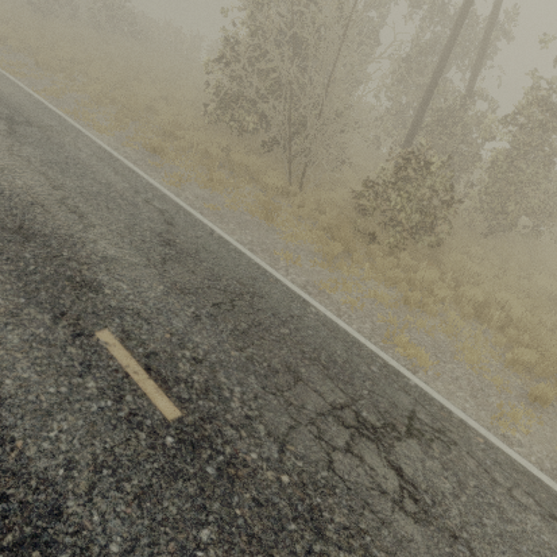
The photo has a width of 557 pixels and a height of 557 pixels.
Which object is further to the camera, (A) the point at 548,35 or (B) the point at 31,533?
(A) the point at 548,35

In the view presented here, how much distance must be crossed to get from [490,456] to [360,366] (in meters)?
2.24

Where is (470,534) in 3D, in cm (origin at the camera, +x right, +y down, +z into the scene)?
(216, 288, 447)

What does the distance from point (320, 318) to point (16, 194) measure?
20.0ft

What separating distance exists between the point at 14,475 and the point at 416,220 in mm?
9760

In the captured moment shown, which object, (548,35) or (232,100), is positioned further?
(232,100)

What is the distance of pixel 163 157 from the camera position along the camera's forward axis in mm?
13026

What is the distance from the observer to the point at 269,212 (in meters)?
10.9

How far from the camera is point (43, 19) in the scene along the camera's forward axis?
25.1 m

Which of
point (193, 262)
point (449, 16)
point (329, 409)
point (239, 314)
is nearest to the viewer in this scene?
point (329, 409)

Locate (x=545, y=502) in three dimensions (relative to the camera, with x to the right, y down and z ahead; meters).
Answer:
(3.49, 2.93, 5.15)

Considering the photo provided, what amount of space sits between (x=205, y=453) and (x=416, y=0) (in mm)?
16478

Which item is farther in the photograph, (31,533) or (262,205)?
(262,205)

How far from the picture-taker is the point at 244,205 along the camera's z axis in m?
11.5

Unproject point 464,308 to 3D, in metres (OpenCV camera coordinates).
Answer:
(4.16, 0.68, 9.31)

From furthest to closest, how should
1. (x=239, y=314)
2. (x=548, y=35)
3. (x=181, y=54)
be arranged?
(x=181, y=54)
(x=548, y=35)
(x=239, y=314)

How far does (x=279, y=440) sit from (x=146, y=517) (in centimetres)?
167

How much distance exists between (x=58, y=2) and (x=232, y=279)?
91.7 ft

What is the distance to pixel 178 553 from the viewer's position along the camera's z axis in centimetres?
372

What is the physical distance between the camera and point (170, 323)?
21.1ft

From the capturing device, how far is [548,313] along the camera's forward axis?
9.92m

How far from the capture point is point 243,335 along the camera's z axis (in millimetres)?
6591

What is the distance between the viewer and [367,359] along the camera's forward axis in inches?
272
